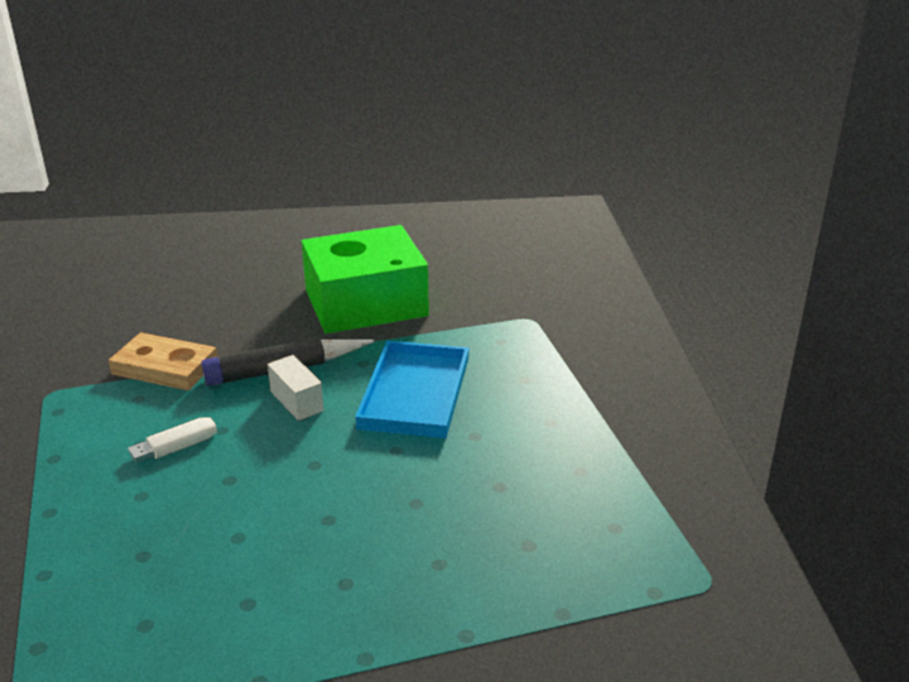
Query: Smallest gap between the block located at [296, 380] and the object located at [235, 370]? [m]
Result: 0.010
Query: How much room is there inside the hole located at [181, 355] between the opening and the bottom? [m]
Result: 0.005
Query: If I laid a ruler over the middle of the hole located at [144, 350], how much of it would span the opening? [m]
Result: 0.012
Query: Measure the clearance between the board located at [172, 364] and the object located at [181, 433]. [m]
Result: 0.046
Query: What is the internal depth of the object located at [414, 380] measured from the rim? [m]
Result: 0.008
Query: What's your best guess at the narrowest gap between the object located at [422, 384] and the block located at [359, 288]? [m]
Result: 0.041
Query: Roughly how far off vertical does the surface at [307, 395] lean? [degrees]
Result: 1
